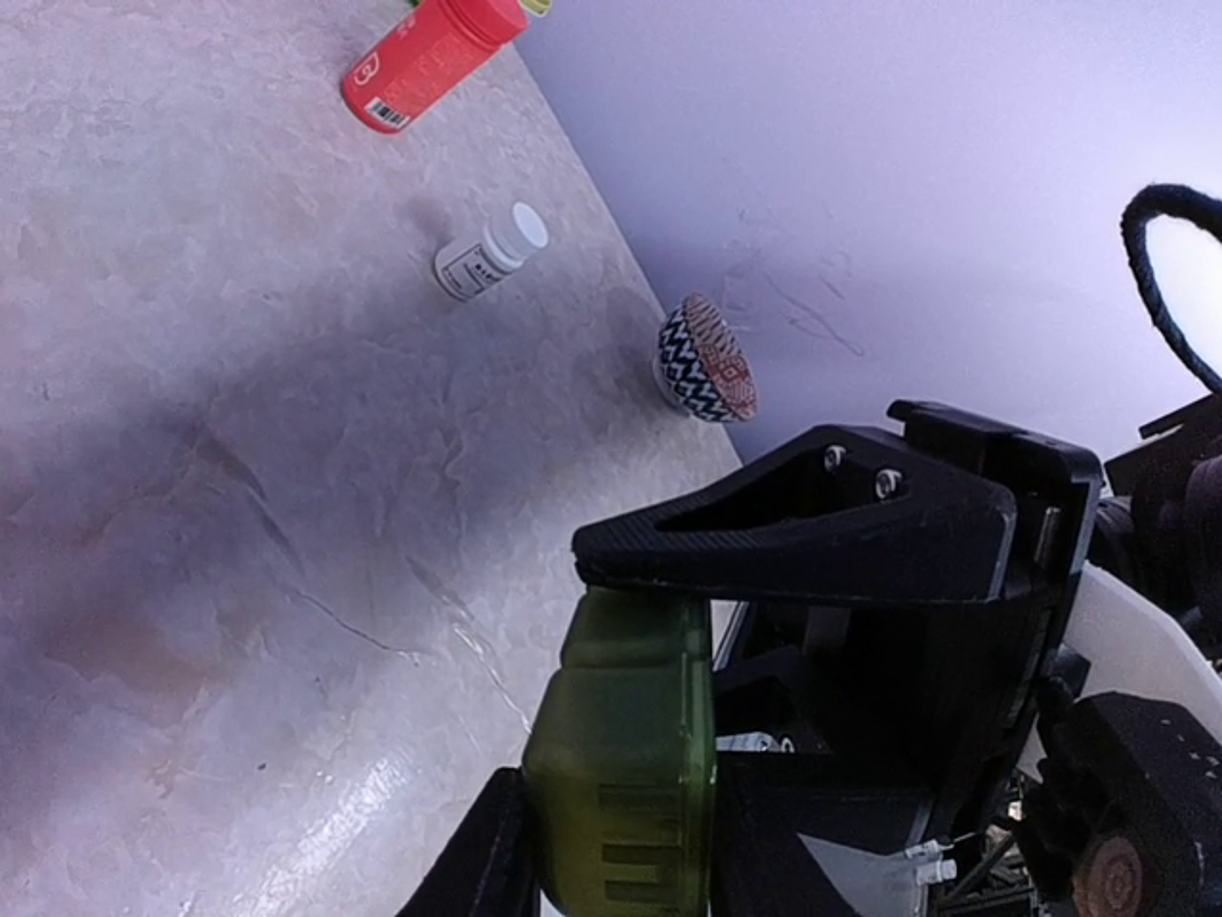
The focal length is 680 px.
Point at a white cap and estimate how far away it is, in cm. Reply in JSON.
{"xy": [520, 230], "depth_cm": 33.6}
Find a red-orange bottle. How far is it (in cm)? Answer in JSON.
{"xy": [447, 39], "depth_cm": 30.9}
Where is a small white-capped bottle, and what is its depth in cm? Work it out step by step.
Pixel: (489, 253)
Edges: (440, 284), (541, 219)
Size in the image = √((541 − 440)² + (284 − 219)²) = 120 px
Actual size ≈ 6.6 cm
Depth = focal length × actual size ÷ size in the image = 680 × 6.6 ÷ 120 = 37.4 cm
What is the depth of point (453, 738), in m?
0.250
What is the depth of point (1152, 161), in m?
0.475
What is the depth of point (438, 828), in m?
0.225
